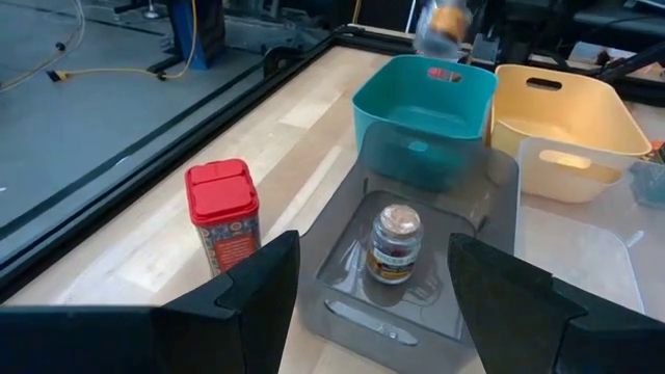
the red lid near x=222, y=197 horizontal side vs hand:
left
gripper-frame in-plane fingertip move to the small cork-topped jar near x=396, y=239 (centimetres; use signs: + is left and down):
-3.5, 6.5
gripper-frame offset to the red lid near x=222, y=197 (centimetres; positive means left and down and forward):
9.2, 3.2, 12.8
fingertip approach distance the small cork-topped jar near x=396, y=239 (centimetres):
12.8
